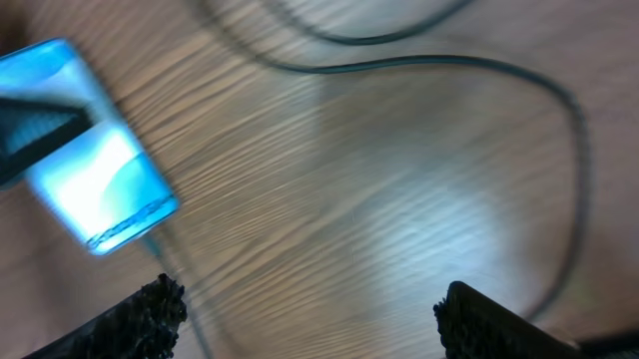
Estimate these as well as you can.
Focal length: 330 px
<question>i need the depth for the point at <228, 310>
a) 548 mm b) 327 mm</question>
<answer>b</answer>
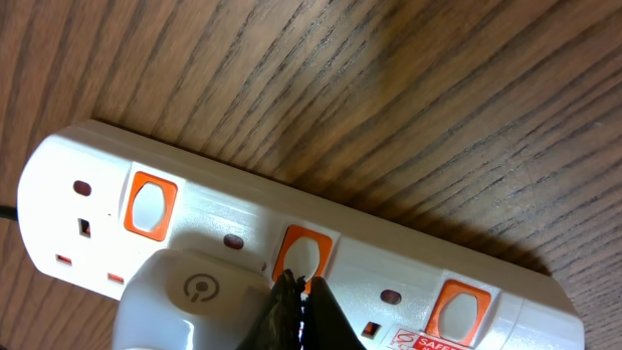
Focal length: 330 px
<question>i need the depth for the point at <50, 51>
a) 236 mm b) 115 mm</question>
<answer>b</answer>
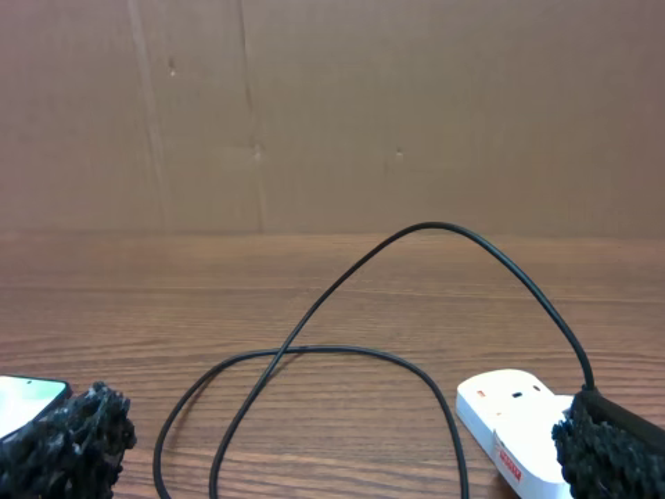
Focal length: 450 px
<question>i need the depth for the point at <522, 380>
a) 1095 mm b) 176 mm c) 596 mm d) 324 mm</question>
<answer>d</answer>
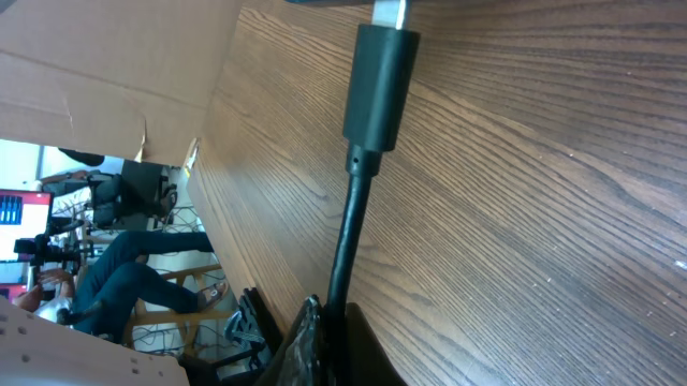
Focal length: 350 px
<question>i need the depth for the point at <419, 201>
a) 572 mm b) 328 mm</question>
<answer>b</answer>
